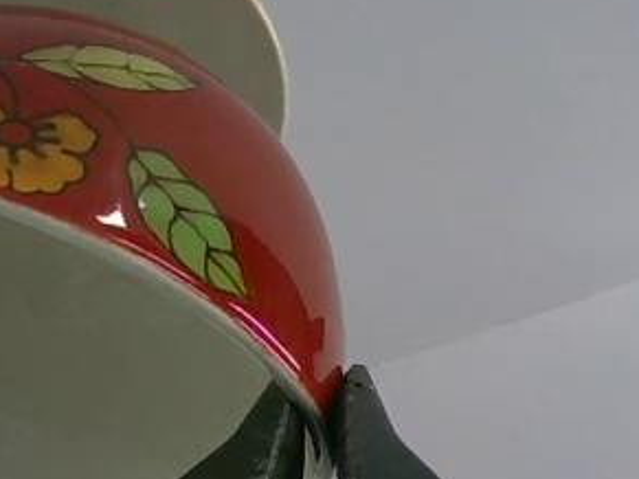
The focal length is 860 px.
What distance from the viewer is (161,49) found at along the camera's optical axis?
0.458 feet

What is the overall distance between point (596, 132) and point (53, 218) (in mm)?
768

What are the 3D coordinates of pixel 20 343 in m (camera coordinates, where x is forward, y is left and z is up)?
(0.191, 0.066, -0.023)

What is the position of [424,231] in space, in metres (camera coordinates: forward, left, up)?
(0.854, -0.106, 0.007)

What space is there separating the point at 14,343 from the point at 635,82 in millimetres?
700

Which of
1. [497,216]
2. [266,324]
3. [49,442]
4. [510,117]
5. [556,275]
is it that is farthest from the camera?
[556,275]

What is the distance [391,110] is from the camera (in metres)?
0.74

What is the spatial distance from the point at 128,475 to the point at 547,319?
34.10 inches

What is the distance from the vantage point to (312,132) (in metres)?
0.74

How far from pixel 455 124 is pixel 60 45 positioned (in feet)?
2.16

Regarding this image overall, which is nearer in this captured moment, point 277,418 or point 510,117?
point 277,418

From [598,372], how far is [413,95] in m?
0.41

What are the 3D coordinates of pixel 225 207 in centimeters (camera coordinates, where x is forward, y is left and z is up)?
(12.2, 1.3, 0.4)

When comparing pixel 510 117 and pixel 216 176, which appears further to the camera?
pixel 510 117

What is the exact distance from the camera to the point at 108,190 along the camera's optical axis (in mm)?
110

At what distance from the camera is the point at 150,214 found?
0.11 m

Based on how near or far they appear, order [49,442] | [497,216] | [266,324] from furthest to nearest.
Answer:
[497,216], [49,442], [266,324]

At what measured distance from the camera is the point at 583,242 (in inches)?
36.21

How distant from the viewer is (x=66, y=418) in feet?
0.63

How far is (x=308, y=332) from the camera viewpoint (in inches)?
5.06

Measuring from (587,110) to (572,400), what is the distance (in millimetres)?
326

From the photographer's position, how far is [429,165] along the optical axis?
79.2 centimetres

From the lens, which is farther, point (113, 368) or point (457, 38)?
point (457, 38)
